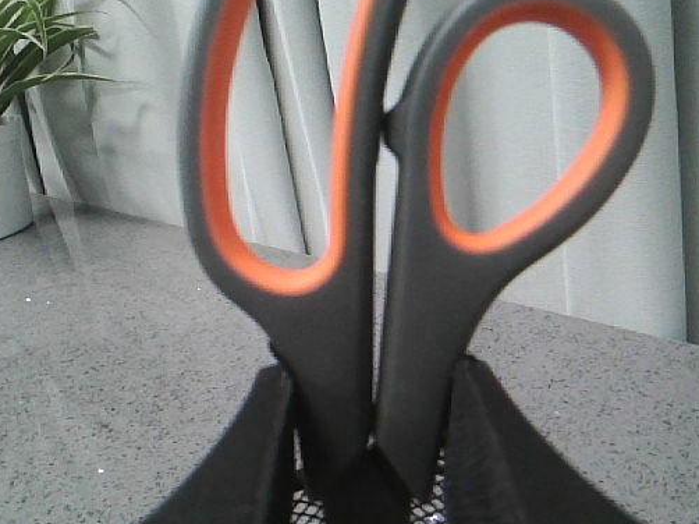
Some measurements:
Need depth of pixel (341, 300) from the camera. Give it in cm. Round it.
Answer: 11 cm
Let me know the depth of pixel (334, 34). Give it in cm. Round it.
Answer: 50 cm
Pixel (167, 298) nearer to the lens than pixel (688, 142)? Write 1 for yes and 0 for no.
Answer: 0
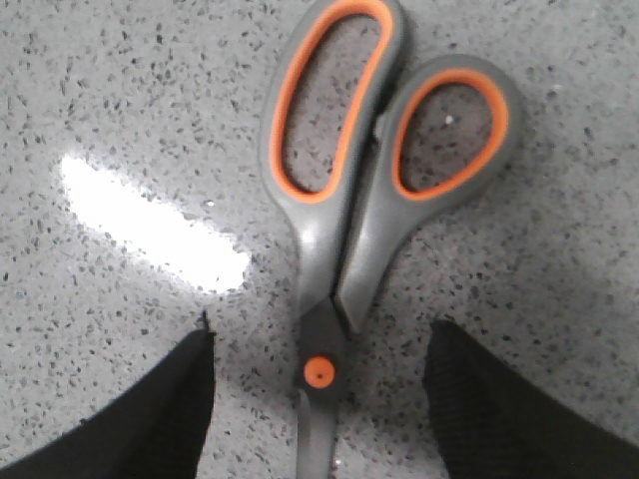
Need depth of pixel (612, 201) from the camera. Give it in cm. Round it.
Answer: 16 cm
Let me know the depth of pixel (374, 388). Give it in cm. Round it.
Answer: 17 cm
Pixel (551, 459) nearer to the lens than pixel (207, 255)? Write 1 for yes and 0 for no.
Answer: 1
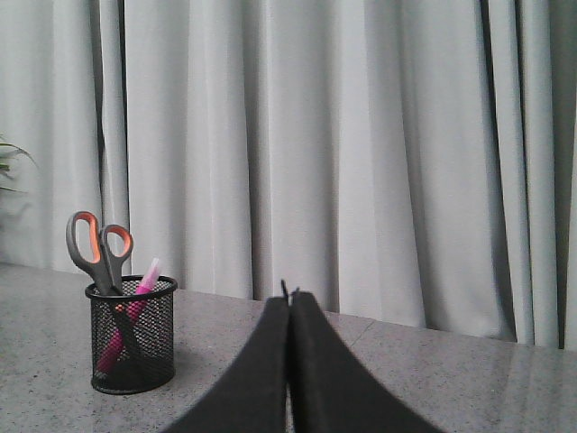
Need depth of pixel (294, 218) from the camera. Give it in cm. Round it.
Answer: 71 cm
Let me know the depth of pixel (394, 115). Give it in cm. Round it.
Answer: 64 cm
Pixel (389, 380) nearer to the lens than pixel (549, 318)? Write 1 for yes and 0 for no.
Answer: 1
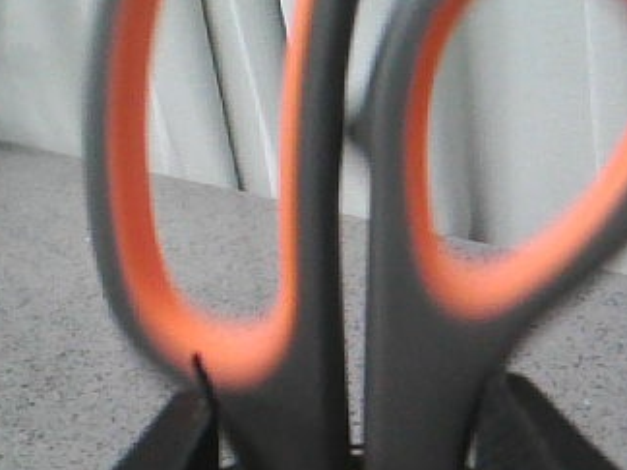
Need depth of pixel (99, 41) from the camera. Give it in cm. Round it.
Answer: 15 cm
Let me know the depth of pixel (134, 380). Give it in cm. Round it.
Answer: 41 cm
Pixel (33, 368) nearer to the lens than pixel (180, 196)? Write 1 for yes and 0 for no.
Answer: 1
